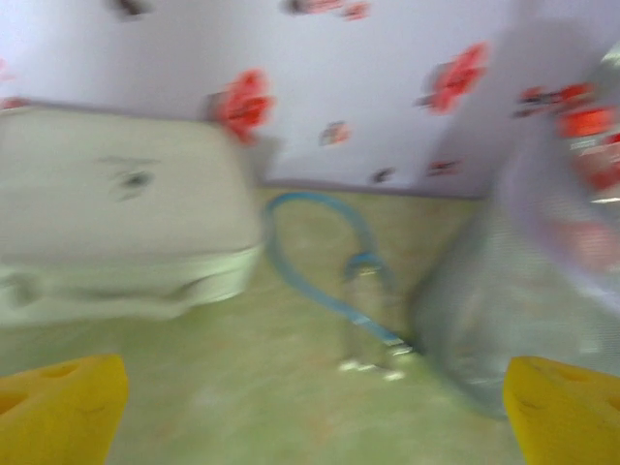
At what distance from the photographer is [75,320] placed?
0.36 meters

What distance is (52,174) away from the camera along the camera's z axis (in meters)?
0.36

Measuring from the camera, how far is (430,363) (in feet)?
1.53

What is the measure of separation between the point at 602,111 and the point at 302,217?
0.38 metres

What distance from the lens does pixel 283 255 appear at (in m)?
0.52

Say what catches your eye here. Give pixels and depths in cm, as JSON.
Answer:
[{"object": "bottles", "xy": [591, 127], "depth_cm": 28.8}, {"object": "bin", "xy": [542, 292], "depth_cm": 33.5}]

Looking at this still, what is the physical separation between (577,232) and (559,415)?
27.6cm

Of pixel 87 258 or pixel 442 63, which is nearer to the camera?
pixel 87 258

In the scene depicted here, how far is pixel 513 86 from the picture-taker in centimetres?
63.4

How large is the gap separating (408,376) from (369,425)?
0.280 ft

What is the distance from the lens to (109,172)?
38.5 centimetres

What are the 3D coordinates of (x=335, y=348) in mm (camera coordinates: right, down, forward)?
(30, 136, 444)

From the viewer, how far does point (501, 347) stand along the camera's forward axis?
387 mm

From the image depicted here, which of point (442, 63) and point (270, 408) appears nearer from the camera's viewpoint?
point (270, 408)

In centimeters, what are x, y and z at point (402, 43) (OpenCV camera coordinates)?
(12.5, -25.6, 51.1)

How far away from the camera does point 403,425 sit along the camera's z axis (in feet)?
1.34

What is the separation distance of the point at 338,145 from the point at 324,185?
0.08 metres

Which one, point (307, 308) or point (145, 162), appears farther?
point (307, 308)
